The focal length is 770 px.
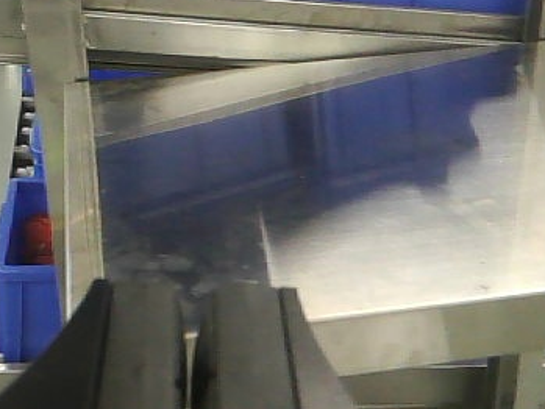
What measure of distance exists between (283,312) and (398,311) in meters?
0.316

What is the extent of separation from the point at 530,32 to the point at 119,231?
0.683 meters

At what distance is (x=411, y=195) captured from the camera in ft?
1.808

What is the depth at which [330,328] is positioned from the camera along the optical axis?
16.06 inches

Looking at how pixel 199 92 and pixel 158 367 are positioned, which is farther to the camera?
pixel 199 92

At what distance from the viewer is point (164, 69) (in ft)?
2.904

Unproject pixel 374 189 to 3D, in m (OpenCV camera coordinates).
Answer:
(0.071, -0.011, 0.560)

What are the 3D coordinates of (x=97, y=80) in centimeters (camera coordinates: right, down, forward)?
(-20.6, -14.8, 89.6)

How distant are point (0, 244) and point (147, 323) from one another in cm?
101.8

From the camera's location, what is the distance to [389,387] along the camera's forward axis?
3.959ft

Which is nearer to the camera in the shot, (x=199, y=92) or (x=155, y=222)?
(x=155, y=222)

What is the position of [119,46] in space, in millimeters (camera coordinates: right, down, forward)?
(-169, -177, 842)

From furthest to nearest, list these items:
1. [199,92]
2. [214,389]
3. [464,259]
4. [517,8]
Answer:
[517,8] > [199,92] > [464,259] > [214,389]

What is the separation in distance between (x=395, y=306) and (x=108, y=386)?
0.339 m

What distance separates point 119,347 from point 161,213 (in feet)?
1.404

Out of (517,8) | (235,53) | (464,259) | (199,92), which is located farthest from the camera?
(517,8)

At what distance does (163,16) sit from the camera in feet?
2.885

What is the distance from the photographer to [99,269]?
0.448m

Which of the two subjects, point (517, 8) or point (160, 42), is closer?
point (160, 42)

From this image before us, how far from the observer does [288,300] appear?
0.112 metres

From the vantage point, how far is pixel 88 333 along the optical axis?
0.329ft

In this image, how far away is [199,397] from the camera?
94mm

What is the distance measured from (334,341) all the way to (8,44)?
0.607 m
